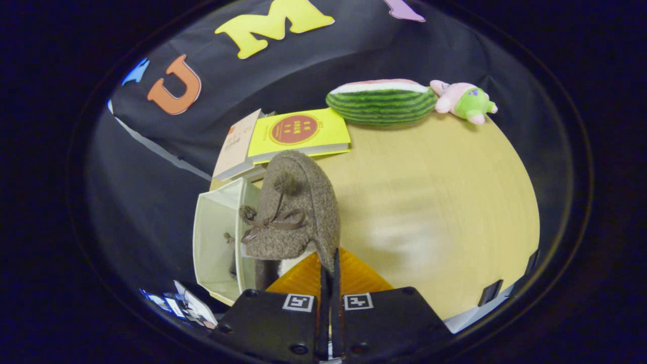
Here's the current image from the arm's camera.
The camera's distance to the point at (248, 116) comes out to 0.532 metres.
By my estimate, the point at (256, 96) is 0.508 metres from the camera.
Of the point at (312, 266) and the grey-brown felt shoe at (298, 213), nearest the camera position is the point at (312, 266).
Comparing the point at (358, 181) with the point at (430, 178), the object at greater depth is the point at (358, 181).
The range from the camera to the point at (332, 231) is 0.133 metres.
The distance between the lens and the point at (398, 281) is 0.215 metres.
